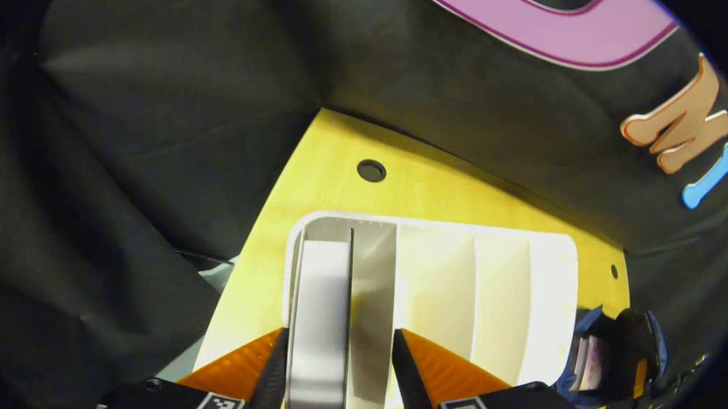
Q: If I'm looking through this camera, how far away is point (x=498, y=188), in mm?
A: 603
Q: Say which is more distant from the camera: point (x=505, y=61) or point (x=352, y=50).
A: point (x=352, y=50)
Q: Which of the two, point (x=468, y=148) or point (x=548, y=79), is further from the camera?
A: point (x=468, y=148)
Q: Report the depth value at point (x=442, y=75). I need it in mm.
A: 368
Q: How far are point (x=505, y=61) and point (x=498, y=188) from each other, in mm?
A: 382
